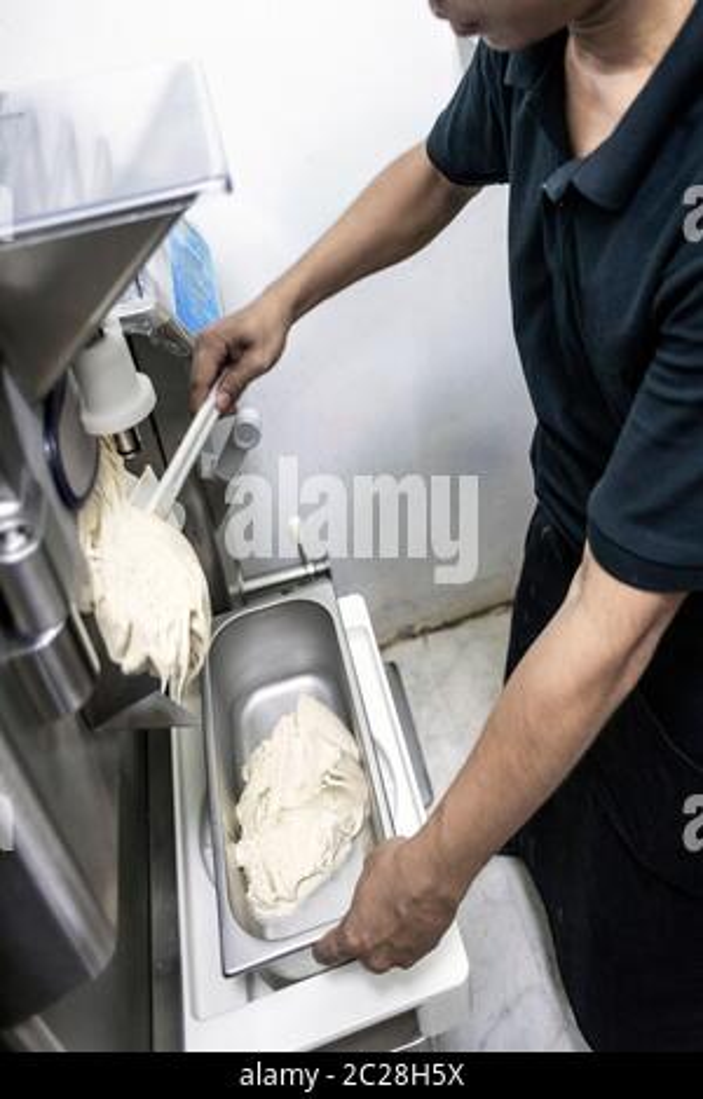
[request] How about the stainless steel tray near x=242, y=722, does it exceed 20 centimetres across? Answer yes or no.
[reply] No
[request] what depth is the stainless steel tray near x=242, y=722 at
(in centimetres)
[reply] Approx. 98.0 centimetres
